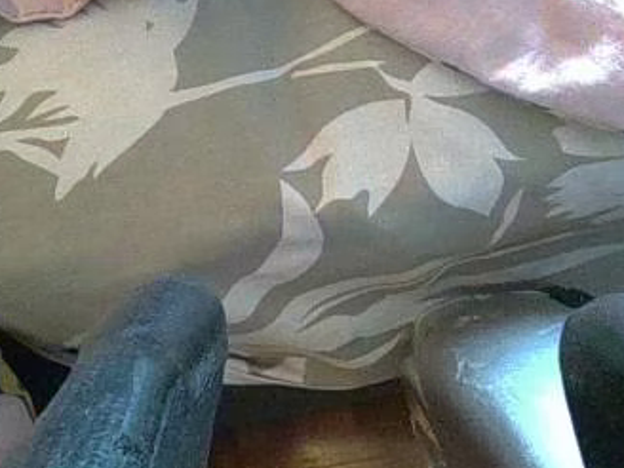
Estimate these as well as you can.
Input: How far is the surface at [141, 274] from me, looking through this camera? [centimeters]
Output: 27.8
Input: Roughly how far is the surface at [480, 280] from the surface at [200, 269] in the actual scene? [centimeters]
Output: 11.8
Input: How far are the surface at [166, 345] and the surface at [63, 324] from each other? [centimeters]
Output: 24.6
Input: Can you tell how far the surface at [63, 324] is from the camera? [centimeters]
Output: 30.8
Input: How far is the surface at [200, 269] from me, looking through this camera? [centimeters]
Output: 28.0
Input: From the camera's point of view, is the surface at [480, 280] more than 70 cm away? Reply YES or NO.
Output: NO.
